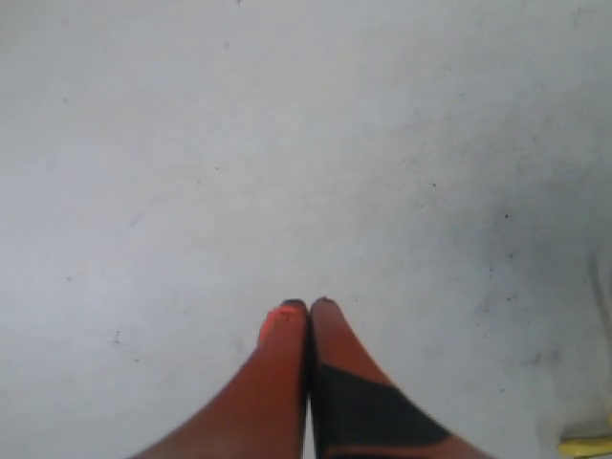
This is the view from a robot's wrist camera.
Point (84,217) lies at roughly 26.0 centimeters from the camera.
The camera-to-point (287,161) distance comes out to 27.1 centimeters.
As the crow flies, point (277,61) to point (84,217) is 13.8 centimeters.
